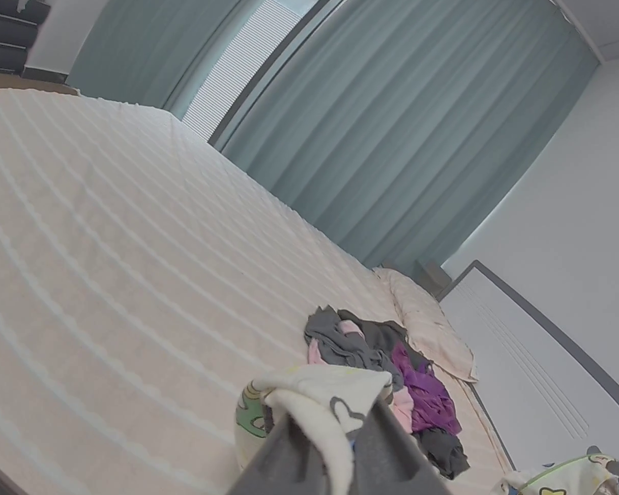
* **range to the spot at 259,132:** 159.8 centimeters
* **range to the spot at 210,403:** 33.0 centimeters
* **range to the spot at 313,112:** 151.6 centimeters
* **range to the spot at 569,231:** 91.0 centimeters
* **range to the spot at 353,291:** 101.6 centimeters
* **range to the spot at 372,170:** 159.5 centimeters
